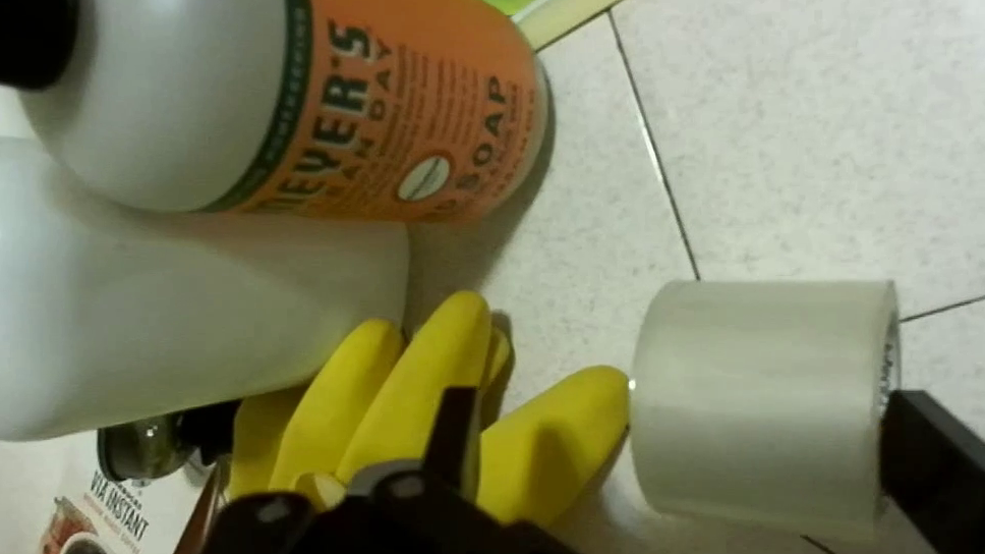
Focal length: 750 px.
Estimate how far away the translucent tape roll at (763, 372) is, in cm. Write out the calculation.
Actual span: about 5.1 cm
Edge pixels: (632, 394), (882, 411)
Span in the image = sqrt((882 - 632)^2 + (411 - 394)^2) = 251 px
Distance = focal length * actual span / span in the image = 750 * 5.1 / 251 = 15.2 cm
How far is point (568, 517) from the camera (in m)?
0.24
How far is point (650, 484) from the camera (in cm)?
17.8
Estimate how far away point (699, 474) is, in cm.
16.8
